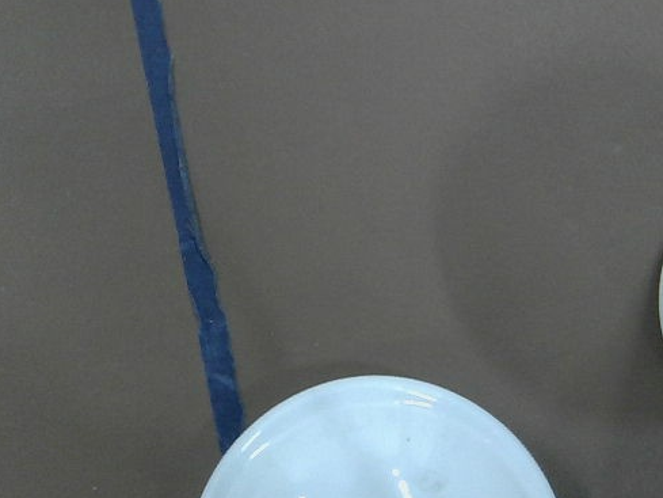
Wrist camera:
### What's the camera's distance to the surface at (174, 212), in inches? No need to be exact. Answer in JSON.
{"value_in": 8}

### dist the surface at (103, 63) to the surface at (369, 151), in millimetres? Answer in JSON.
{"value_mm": 94}

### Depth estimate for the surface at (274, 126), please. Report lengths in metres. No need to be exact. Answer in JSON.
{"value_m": 0.21}

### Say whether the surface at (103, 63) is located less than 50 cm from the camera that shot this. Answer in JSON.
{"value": true}

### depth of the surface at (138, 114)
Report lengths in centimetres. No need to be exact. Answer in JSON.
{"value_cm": 21}

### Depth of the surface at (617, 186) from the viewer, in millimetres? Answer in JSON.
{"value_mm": 205}

